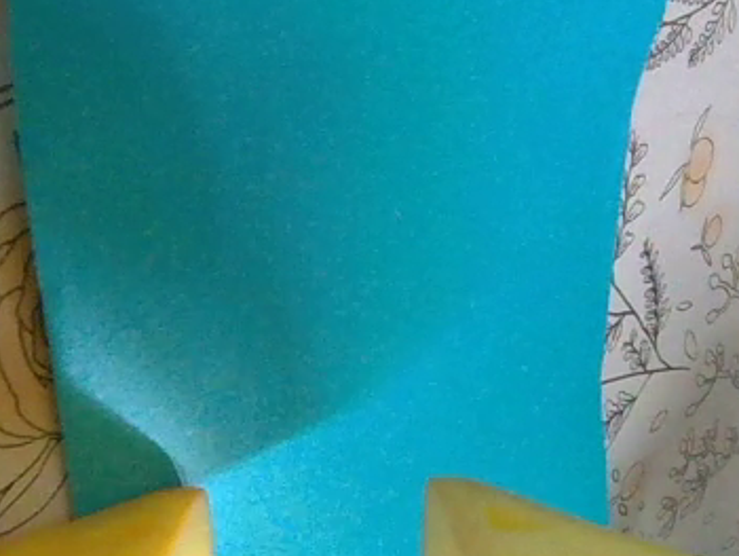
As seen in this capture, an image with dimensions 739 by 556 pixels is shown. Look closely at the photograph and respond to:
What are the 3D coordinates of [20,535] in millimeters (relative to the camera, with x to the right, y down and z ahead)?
(-34, 25, 79)

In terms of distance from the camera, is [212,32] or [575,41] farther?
[575,41]

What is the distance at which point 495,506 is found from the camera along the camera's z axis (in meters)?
0.086

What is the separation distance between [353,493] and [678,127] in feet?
0.284

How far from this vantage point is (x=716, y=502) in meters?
0.228

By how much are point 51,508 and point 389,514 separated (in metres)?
0.051

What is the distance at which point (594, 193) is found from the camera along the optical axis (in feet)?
0.417

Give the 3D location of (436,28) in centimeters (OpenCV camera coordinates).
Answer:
(0.7, -2.8, 9.2)

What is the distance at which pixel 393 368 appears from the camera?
10.7cm

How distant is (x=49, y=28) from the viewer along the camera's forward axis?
2.49 inches

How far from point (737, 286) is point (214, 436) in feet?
0.463

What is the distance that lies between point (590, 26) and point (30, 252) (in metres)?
0.079

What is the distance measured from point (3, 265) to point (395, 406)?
5.7 cm

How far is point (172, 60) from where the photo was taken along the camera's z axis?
0.234 feet

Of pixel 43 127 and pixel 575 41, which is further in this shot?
pixel 575 41

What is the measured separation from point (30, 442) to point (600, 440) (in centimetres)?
10.9

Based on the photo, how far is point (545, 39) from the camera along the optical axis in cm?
10.6

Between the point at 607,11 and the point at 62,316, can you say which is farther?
the point at 607,11

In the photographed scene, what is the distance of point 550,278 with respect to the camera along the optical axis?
126mm

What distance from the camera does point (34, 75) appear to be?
64 mm

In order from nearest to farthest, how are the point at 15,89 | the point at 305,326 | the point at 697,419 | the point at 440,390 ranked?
1. the point at 15,89
2. the point at 305,326
3. the point at 440,390
4. the point at 697,419

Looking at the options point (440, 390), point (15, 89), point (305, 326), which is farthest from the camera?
point (440, 390)

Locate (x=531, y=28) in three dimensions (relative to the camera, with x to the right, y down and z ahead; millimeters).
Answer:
(20, -31, 103)
